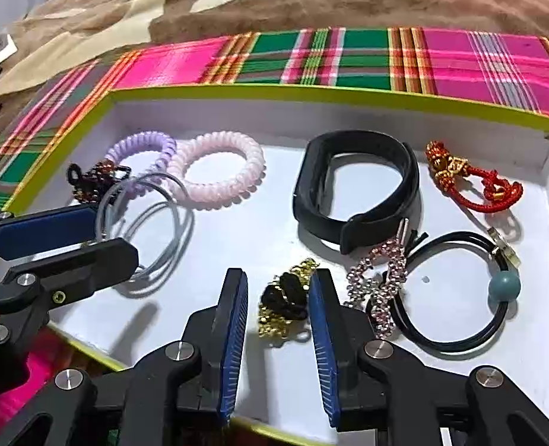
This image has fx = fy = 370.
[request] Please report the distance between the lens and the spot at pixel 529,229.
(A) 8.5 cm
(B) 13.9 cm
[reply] (B) 13.9 cm
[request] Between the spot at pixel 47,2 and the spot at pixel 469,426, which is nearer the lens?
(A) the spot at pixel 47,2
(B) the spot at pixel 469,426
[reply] (B) the spot at pixel 469,426
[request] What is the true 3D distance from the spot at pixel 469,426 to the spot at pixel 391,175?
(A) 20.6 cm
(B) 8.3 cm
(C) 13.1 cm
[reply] (C) 13.1 cm
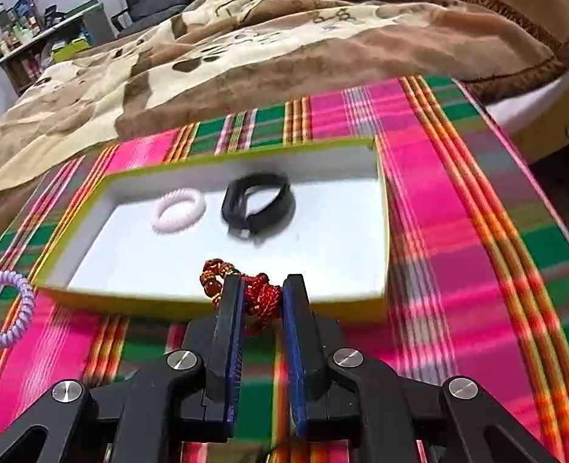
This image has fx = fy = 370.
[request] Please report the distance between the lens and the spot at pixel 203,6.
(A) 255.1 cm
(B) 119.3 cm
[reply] (B) 119.3 cm
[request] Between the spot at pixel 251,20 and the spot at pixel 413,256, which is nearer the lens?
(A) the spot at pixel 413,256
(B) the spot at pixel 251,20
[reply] (A) the spot at pixel 413,256
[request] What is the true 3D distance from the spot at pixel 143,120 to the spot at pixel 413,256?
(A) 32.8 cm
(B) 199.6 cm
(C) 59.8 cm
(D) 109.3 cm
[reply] (C) 59.8 cm
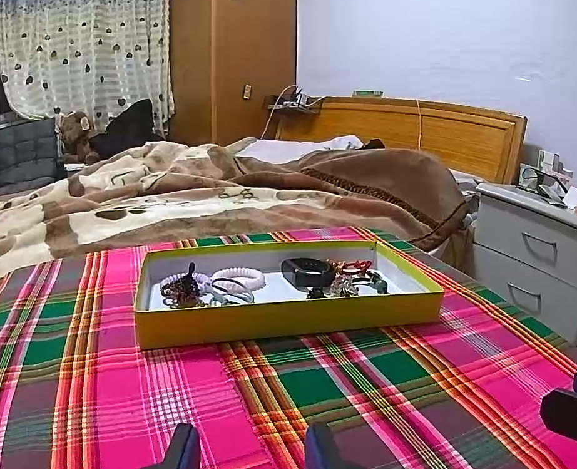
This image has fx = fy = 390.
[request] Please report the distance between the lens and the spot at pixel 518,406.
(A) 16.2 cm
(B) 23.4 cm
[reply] (B) 23.4 cm
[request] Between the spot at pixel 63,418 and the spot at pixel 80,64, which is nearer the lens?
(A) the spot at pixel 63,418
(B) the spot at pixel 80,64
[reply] (A) the spot at pixel 63,418
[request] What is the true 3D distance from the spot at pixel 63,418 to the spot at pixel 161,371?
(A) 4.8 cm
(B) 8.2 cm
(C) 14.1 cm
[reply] (B) 8.2 cm
